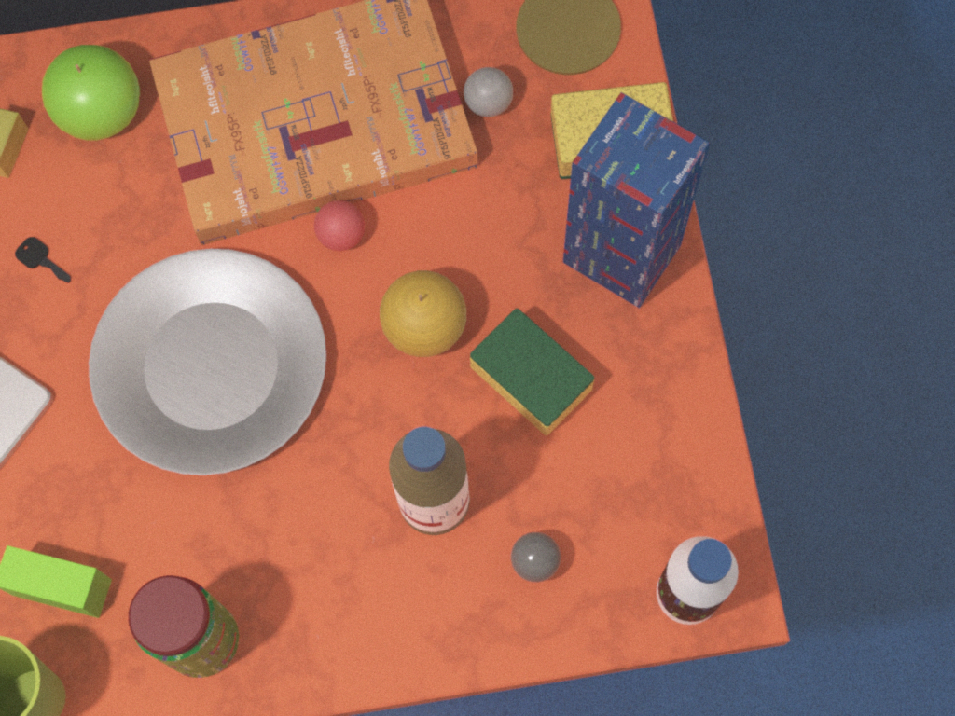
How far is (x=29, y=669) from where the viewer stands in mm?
1229

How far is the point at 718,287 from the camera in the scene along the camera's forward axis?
2.222 metres

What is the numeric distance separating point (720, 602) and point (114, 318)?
0.548 m

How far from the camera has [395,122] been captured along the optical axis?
4.412 ft

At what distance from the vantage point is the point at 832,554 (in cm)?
210.3

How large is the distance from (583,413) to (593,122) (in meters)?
0.249

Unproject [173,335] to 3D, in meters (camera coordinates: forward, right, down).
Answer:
(1.318, -0.255, -0.019)

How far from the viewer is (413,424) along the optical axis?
1295 mm

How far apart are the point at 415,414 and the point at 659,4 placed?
1254 millimetres

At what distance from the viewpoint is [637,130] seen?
115.1 cm

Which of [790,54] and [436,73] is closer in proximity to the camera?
[436,73]

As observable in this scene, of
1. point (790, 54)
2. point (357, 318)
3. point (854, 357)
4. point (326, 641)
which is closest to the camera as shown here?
point (326, 641)

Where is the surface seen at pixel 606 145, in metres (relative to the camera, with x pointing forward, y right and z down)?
(1.147, 0.094, -0.155)

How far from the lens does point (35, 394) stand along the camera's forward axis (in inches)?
51.02

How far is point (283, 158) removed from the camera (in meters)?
1.336

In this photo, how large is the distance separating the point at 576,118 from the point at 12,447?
0.543 m

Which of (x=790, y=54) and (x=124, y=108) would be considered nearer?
(x=124, y=108)
